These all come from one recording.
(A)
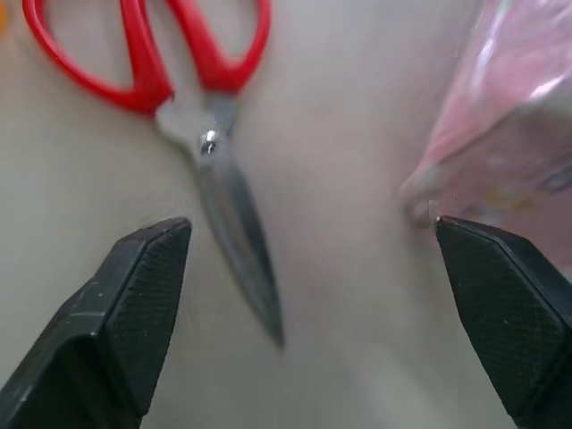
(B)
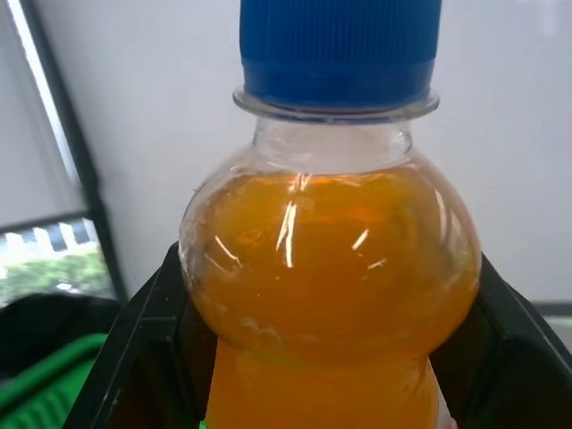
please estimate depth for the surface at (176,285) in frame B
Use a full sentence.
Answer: The estimated depth of the surface at (176,285) in frame B from the camera is 6.8 cm.
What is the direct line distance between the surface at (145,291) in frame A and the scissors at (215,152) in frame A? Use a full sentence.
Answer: Going straight from the surface at (145,291) in frame A to the scissors at (215,152) in frame A covers 5.5 cm.
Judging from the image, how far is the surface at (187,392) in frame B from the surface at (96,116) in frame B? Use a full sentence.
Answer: The actual distance between the surface at (187,392) in frame B and the surface at (96,116) in frame B is close to 77.7 cm.
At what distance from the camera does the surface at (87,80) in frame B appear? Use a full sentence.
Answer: In camera coordinates, the surface at (87,80) in frame B has a depth of 69.3 cm.
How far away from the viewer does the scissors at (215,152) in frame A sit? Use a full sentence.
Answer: Seen from the camera, the scissors at (215,152) in frame A lies at a depth of 11.2 cm.
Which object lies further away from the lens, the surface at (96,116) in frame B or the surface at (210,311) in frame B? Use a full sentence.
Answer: Of the surface at (96,116) in frame B and the surface at (210,311) in frame B, the more remote from the camera is the surface at (96,116) in frame B.
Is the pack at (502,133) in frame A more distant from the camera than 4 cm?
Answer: Yes.
